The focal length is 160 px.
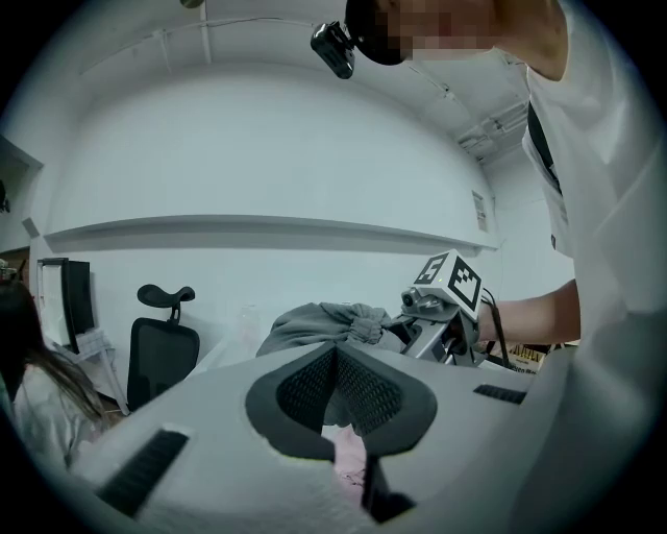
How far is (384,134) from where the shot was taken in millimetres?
1090

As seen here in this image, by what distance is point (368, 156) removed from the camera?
1.01m

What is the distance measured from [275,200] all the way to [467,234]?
1878mm

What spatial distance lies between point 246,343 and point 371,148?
1.61 metres

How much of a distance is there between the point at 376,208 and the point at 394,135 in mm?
839

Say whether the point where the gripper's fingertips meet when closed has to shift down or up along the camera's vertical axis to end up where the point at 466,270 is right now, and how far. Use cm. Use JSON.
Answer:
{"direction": "up", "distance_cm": 4.6}

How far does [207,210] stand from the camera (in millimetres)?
670

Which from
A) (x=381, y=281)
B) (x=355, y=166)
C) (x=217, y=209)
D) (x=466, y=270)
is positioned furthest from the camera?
(x=381, y=281)

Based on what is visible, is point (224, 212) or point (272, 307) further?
point (272, 307)

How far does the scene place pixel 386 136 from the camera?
1.10 meters

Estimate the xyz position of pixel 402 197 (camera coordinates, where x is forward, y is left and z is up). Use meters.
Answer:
(1.094, -0.531, 0.509)

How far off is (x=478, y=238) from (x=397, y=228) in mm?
1398

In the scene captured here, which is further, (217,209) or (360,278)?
(360,278)

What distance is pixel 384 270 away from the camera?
1174 millimetres

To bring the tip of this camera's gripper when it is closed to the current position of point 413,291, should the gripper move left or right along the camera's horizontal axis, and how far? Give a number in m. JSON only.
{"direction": "right", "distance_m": 0.107}

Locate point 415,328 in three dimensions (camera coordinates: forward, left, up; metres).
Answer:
(0.181, -0.105, -0.081)

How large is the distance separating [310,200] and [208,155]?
2.197 feet

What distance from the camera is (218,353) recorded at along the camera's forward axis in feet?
2.54

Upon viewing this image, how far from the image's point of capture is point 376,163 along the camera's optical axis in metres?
1.03

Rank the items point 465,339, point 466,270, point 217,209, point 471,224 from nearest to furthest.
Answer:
1. point 465,339
2. point 466,270
3. point 217,209
4. point 471,224

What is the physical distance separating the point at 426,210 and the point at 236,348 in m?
1.73

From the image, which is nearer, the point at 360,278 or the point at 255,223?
the point at 255,223

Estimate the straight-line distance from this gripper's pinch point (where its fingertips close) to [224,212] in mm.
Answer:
877

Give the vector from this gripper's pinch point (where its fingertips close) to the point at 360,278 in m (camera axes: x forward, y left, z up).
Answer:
(0.992, -0.184, -0.049)

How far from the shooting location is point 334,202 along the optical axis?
2.959 feet

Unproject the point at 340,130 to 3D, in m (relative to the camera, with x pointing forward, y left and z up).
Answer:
(0.951, -0.054, 0.974)

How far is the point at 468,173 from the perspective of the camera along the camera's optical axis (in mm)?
1586
